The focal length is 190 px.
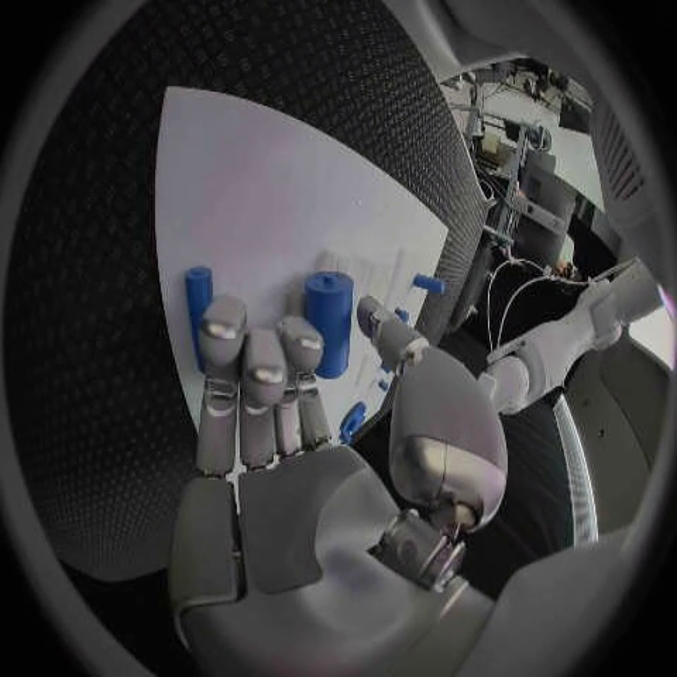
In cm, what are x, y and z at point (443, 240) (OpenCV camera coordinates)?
(20.1, -14.2, 29.3)

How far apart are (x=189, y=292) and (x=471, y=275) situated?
5.548 ft

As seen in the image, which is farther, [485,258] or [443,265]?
[485,258]

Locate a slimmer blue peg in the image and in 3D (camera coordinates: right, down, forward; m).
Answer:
[198,295], at (-0.067, -0.017, 0.079)

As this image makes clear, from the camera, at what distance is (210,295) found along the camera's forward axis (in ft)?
0.278

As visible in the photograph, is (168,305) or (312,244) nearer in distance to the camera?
(168,305)

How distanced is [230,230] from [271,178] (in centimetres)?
3.4

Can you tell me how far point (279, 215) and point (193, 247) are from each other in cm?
5.4

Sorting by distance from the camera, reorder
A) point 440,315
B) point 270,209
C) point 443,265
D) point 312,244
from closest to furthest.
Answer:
point 270,209, point 312,244, point 443,265, point 440,315

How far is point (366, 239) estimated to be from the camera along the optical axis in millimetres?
166

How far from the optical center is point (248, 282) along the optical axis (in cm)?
11.3

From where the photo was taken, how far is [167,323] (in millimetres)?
85

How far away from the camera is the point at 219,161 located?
7.0 centimetres

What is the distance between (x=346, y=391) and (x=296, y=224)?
0.213 metres

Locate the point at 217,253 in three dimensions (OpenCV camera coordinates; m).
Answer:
(-0.065, -0.038, 0.091)

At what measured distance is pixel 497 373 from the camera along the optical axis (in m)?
0.282

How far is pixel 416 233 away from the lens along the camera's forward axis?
22.0 cm

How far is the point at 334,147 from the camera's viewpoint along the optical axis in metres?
0.106
